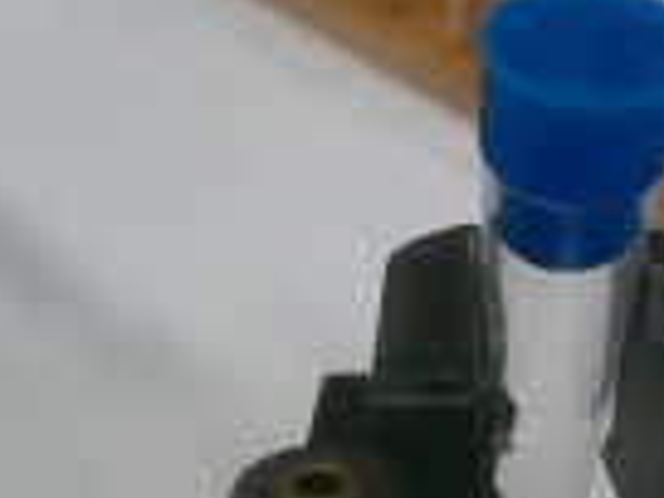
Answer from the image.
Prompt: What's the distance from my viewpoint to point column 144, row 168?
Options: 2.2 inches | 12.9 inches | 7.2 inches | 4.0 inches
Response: 12.9 inches

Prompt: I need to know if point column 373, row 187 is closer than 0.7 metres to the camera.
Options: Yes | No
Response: Yes

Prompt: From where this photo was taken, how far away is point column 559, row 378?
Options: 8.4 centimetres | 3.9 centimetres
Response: 8.4 centimetres

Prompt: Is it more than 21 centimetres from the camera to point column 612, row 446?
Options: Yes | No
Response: No

